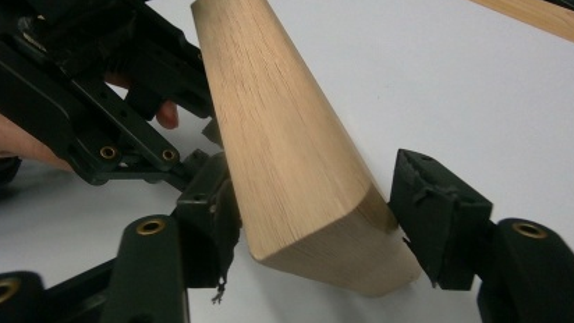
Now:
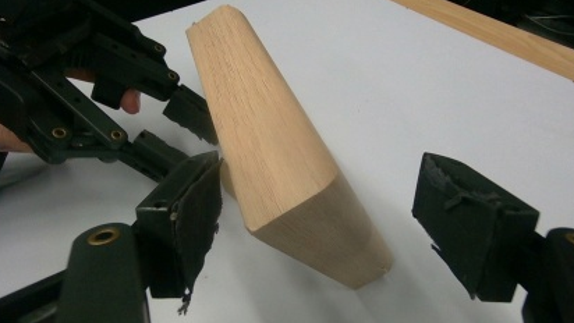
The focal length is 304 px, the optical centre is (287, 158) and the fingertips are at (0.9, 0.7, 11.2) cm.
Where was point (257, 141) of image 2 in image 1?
[266, 141]
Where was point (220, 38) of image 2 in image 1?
[228, 12]
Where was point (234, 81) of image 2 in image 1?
[242, 64]
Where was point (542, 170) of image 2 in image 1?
out of view
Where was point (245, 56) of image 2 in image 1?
[256, 33]
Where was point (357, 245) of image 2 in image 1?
[384, 260]
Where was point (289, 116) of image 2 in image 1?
[307, 110]
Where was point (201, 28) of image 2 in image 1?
[207, 1]
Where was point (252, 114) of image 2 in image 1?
[262, 107]
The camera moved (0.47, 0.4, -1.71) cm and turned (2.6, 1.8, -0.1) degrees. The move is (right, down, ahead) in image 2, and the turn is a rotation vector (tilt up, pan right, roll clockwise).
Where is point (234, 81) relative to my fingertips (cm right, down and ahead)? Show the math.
In image 1: (242, 64)
Lens distortion: small
Corrected for the turn = (242, 64) rotated by (-2.6, -1.8, 0.1) degrees = (233, 78)
Parallax in y = 78 − 81 = -3 px, too small to triangulate
Estimated depth ≈ 11.8 cm
Right of the camera = (x − centre x) × depth ÷ focal length = (234 − 287) × 11.8 ÷ 304 = -2.1 cm
Down from the camera = (y − centre y) × depth ÷ focal length = (81 − 158) × 11.8 ÷ 304 = -3.0 cm
From the fingertips = (right, down, depth) − fingertips = (-2.1, -3.0, 11.8) − (0.9, 0.7, 11.2) = (-3.0, -3.7, 0.6) cm
Between the fingers? no
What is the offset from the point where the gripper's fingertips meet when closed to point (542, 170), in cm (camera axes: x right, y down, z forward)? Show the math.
In image 1: out of view, so can't triangulate
Estimated depth ≈ 22.1 cm
Right of the camera ≈ 18.7 cm
Down from the camera ≈ 0.9 cm
From the fingertips = (right, down, depth) − fingertips = (18.7, 0.9, 22.1) − (0.9, 0.7, 11.2) = (17.8, 0.2, 10.9) cm
Between the fingers? no
